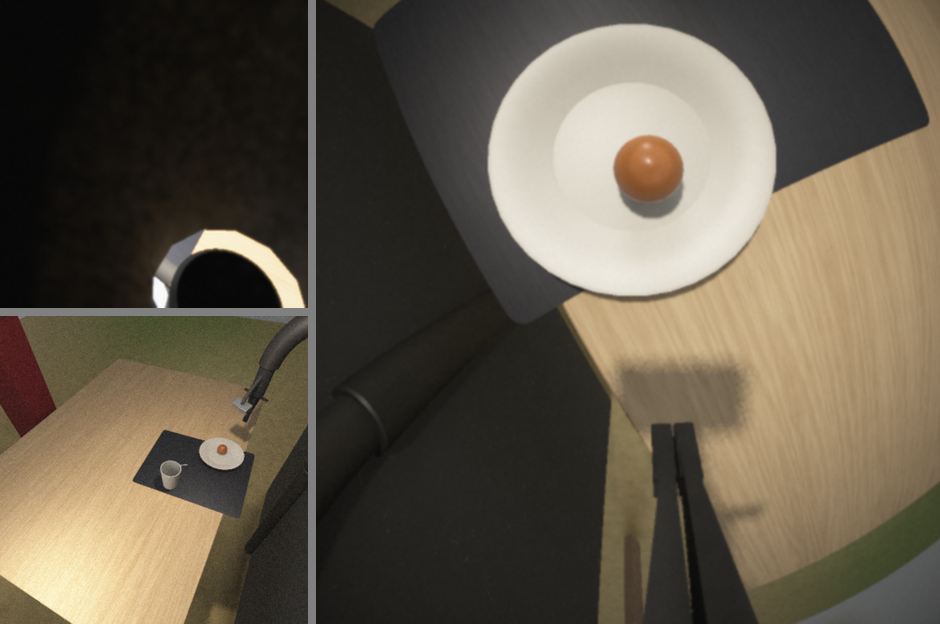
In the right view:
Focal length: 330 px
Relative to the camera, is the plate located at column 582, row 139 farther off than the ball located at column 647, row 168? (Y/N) Y
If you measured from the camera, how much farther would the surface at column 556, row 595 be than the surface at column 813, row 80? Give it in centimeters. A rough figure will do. 20 cm
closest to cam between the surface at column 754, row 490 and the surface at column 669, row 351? the surface at column 669, row 351
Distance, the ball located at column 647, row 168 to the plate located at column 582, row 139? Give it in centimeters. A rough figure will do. 7 cm
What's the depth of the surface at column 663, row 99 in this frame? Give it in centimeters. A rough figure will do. 19 cm
